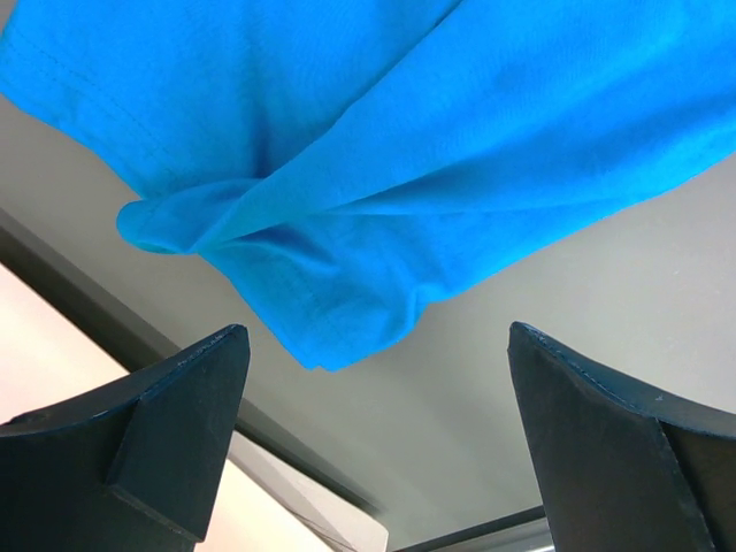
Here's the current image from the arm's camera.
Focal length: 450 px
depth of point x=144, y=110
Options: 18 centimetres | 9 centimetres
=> 18 centimetres
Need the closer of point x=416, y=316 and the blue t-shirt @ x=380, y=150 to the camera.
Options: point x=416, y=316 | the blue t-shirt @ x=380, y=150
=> the blue t-shirt @ x=380, y=150
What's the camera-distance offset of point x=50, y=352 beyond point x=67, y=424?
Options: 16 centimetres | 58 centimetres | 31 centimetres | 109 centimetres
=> 16 centimetres
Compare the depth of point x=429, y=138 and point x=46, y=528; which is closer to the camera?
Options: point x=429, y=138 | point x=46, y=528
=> point x=46, y=528
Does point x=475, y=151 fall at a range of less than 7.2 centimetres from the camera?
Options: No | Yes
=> No
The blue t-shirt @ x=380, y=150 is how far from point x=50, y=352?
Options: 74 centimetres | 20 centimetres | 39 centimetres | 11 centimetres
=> 20 centimetres
